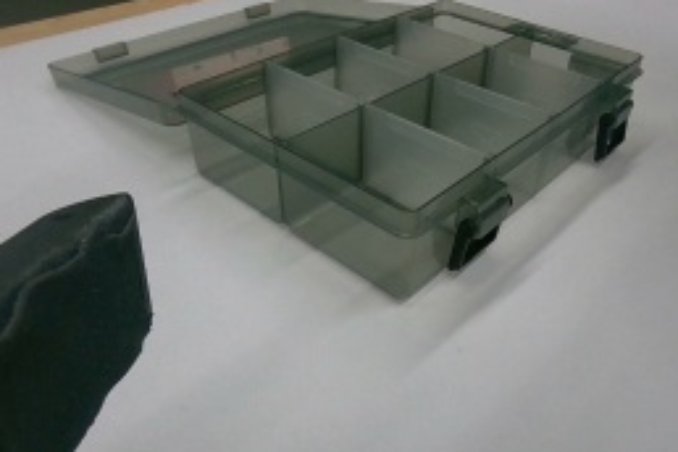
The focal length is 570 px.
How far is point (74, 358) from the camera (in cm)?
7.1
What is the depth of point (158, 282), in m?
0.212
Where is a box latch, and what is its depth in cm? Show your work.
Pixel: (487, 211)
Opposite edges: (456, 269), (498, 184)
Size in the image = sqrt((498 - 456)**2 + (269 - 184)**2) = 95 px
Actual size ~ 3.5 cm
Depth = focal length * actual size / size in the image = 570 * 3.5 / 95 = 21.0 cm
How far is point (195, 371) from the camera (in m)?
0.182
